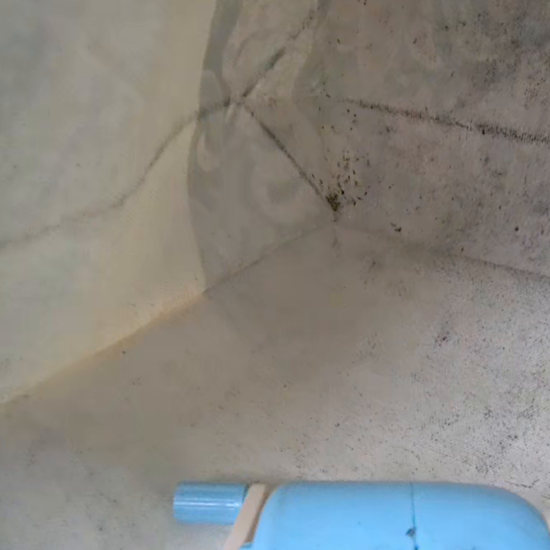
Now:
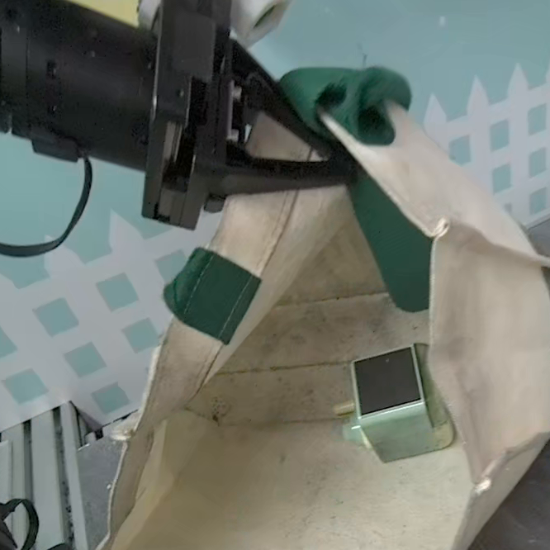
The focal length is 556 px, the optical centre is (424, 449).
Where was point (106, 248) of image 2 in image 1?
out of view
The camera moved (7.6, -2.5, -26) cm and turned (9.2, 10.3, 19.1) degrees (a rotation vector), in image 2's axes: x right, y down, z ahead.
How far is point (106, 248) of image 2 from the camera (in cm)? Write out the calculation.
In image 1: out of view, so can't triangulate
Estimated depth ≈ 54.9 cm
